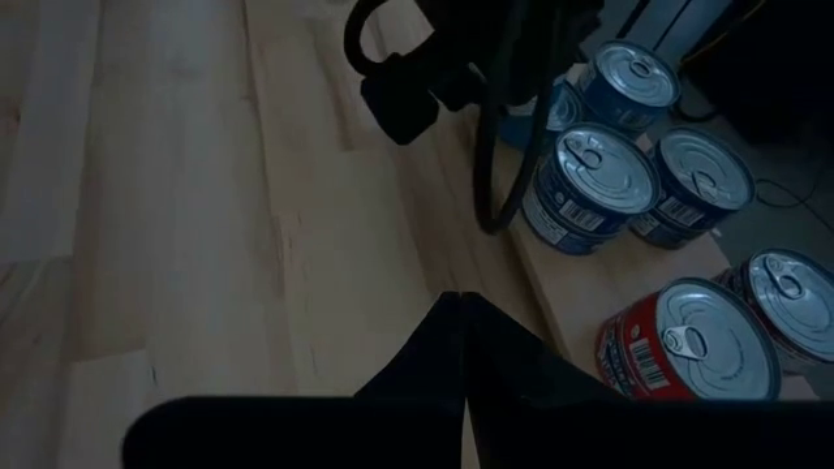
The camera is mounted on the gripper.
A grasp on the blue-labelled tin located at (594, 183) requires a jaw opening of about 7.6 cm.
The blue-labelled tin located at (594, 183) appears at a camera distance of 30.6 cm.
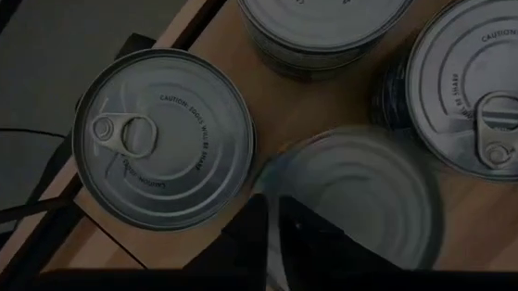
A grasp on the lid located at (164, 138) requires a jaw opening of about 8.6 cm.
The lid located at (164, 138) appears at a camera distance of 14.2 cm.
